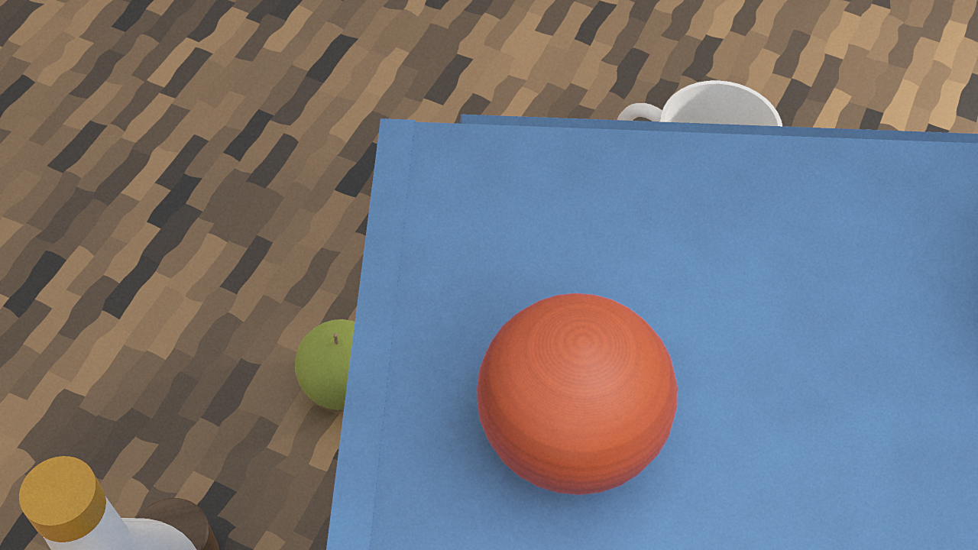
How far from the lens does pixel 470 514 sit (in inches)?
14.51

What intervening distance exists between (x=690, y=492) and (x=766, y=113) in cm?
55.3

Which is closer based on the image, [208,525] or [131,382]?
[208,525]

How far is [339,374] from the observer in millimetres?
822

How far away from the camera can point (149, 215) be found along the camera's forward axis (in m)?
0.957

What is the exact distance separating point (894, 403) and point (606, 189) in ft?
0.390

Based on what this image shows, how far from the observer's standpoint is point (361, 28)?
106.9cm

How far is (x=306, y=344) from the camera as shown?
32.89 inches

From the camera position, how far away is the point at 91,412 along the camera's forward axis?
0.862 m

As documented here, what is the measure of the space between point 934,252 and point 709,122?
0.508m

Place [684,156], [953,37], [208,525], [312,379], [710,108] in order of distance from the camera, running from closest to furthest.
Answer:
[684,156]
[208,525]
[312,379]
[710,108]
[953,37]

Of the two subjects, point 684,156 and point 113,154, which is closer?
point 684,156

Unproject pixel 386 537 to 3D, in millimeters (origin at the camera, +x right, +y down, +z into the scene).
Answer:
(-30, 76, 365)

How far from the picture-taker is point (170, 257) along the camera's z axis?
3.069ft

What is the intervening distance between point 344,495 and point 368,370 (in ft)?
0.140

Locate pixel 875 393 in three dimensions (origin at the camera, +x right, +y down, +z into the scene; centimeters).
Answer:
(12.0, 3.7, 39.2)

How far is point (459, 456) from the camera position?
37.9cm
